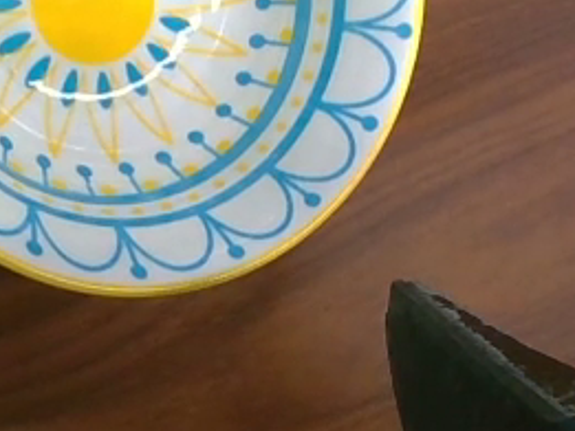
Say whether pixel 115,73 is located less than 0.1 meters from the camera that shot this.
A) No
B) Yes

A)

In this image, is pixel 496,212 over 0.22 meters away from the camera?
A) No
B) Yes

B)

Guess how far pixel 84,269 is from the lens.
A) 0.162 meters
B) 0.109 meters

A)

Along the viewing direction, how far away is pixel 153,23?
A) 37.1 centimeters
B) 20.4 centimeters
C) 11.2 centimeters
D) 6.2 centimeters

B)

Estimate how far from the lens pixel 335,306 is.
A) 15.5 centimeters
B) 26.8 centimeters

B)

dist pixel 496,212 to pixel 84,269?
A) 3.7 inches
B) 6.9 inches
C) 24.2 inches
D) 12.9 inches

B)

